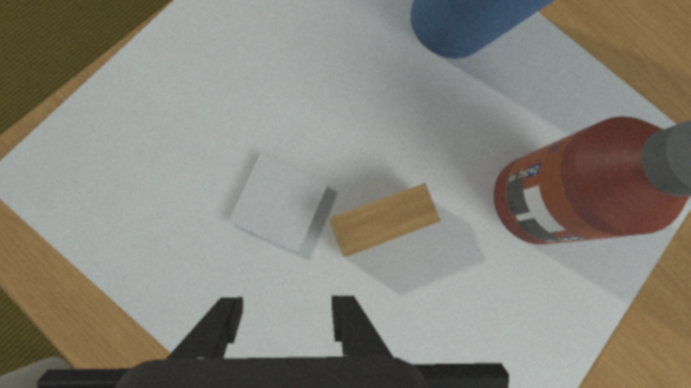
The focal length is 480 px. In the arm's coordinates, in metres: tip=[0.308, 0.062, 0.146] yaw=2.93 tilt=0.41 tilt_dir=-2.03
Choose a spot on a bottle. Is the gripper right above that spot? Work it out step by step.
Bottle: at (598, 183)
Where the gripper would land: (278, 291)
Offset right in the image ~ 0.144 m
Offset up in the image ~ 0.049 m
Image right, in the arm's axes = (cos(yaw), sin(yaw)) = (cos(2.93), sin(2.93)) = (-0.978, 0.210)
Image up, in the arm's axes = (-sin(yaw), cos(yaw)) = (-0.210, -0.978)
Move = offset right * image right + offset up * image up = 0.144 * (-0.978, 0.210) + 0.049 * (-0.210, -0.978) = (-0.151, -0.018) m
Goal = tip + move = (0.308, 0.062) + (-0.151, -0.018) = (0.157, 0.044) m
Distance to move = sqrt((-0.151)**2 + (-0.018)**2) = 0.152 m
Lined up (within 0.02 m)? 0.152 >= 0.02, so no
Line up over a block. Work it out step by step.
Block: at (383, 219)
Where the gripper would land: (278, 291)
Offset right in the image ~ 0.060 m
Offset up in the image ~ 0.039 m
Image right, in the arm's axes = (cos(yaw), sin(yaw)) = (cos(2.93), sin(2.93)) = (-0.978, 0.210)
Image up, in the arm's axes = (-sin(yaw), cos(yaw)) = (-0.210, -0.978)
Move = offset right * image right + offset up * image up = 0.060 * (-0.978, 0.210) + 0.039 * (-0.210, -0.978) = (-0.067, -0.026) m
Goal = tip + move = (0.308, 0.062) + (-0.067, -0.026) = (0.241, 0.036) m
Distance to move = sqrt((-0.067)**2 + (-0.026)**2) = 0.072 m
Lined up before moving (within 0.02 m)? 0.072 >= 0.02, so no
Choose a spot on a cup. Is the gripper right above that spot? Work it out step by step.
Cup: at (480, 7)
Where the gripper would land: (278, 291)
Offset right in the image ~ 0.104 m
Offset up in the image ~ 0.145 m
Image right, in the arm's axes = (cos(yaw), sin(yaw)) = (cos(2.93), sin(2.93)) = (-0.978, 0.210)
Image up, in the arm's axes = (-sin(yaw), cos(yaw)) = (-0.210, -0.978)
Move = offset right * image right + offset up * image up = 0.104 * (-0.978, 0.210) + 0.145 * (-0.210, -0.978) = (-0.132, -0.120) m
Goal = tip + move = (0.308, 0.062) + (-0.132, -0.120) = (0.176, -0.058) m
Distance to move = sqrt((-0.132)**2 + (-0.120)**2) = 0.178 m
Lined up (within 0.02 m)? 0.178 >= 0.02, so no
